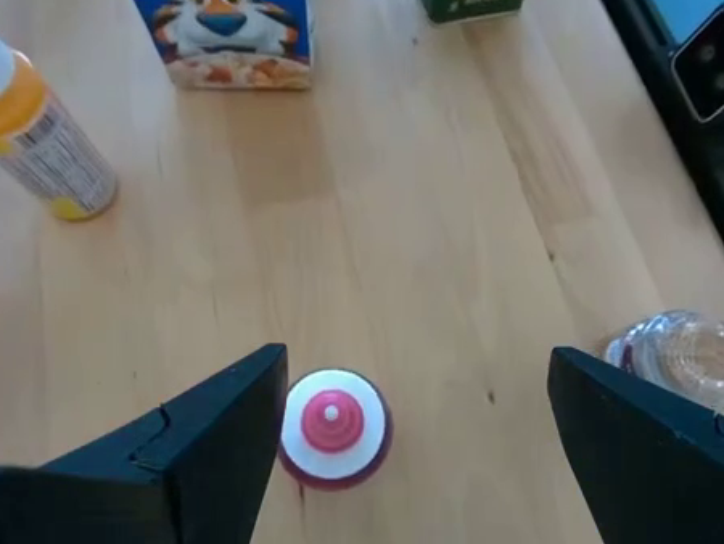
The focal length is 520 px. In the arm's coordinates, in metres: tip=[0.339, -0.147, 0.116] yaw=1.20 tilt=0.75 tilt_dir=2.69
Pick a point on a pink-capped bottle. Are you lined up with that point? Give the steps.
Pink-capped bottle: at (330, 430)
Spot straight below the gripper: (372, 434)
Gap right in the picture ≈ -0.018 m
Gap up in the picture ≈ -0.010 m
Picture right, in the arm's axes = (cos(yaw), sin(yaw)) = (cos(1.20), sin(1.20)) = (0.362, 0.932)
Picture up, in the arm's axes = (-sin(yaw), cos(yaw)) = (-0.932, 0.362)
Move = gap right × picture right + gap up × picture up = -0.018 × (0.362, 0.932) + (-0.010) × (-0.932, 0.362) = (0.003, -0.020) m
New position = tip + move = (0.339, -0.147) + (0.003, -0.020) = (0.342, -0.167) m
Distance to move = √(0.003² + (-0.020)²) = 0.02022 m
Lined up (within 0.02 m)? 0.02022 ≥ 0.02, so no
